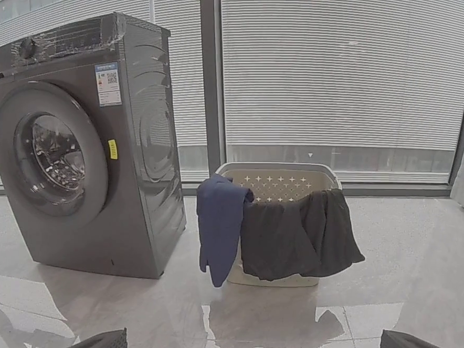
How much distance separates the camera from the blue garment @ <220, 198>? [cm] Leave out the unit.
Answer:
71.6
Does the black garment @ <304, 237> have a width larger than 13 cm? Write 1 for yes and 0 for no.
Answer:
1
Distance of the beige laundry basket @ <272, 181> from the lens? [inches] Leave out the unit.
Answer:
38.3
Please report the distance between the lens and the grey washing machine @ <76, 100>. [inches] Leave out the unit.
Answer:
25.4
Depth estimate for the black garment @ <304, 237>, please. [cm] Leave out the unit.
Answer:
72.6
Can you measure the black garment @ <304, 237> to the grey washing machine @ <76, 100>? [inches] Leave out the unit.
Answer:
28.6
